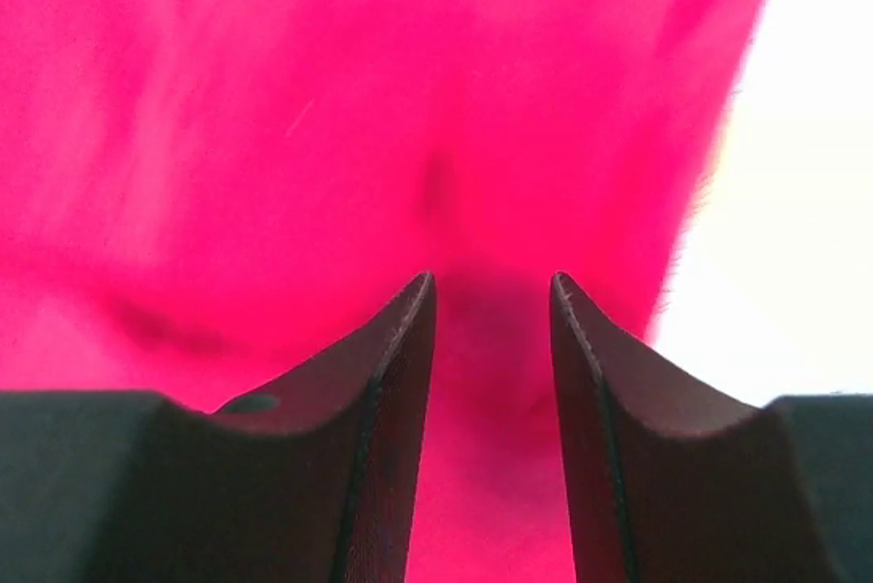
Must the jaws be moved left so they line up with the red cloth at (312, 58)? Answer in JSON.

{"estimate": true}

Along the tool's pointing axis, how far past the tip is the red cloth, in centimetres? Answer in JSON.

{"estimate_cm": 8.1}

